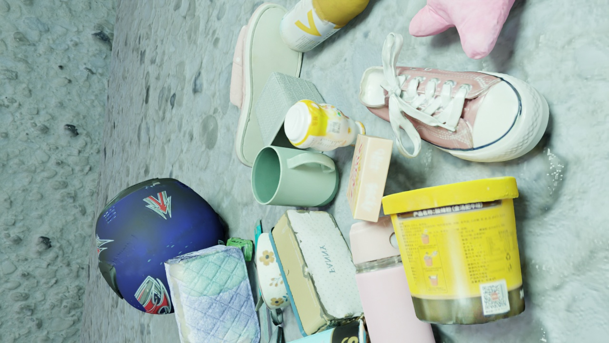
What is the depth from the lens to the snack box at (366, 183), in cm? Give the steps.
Edges: (375, 137), (359, 220)
True size parallel to the image plane ≈ 9.8 cm
Apparent size = sqrt((375 - 359)^2 + (220 - 137)^2) = 85 px
Focal length ≈ 440 px
Depth = focal length * true size / apparent size = 440 * 9.8 / 85 = 50.7 cm
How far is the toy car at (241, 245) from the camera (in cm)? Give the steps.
Edges: (227, 239), (251, 259)
True size parallel to the image plane ≈ 6.1 cm
Apparent size = sqrt((251 - 227)^2 + (259 - 239)^2) = 31 px
Depth = focal length * true size / apparent size = 440 * 6.1 / 31 = 86.6 cm
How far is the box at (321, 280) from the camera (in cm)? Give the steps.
Edges: (294, 209), (332, 327)
True size parallel to the image plane ≈ 16.6 cm
Apparent size = sqrt((332 - 294)^2 + (327 - 209)^2) = 124 px
Depth = focal length * true size / apparent size = 440 * 16.6 / 124 = 58.9 cm
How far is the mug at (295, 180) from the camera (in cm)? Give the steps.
Edges: (251, 177), (339, 177)
True size parallel to the image plane ≈ 12.5 cm
Apparent size = 339 - 251 = 88 px
Depth = focal length * true size / apparent size = 440 * 12.5 / 88 = 62.5 cm
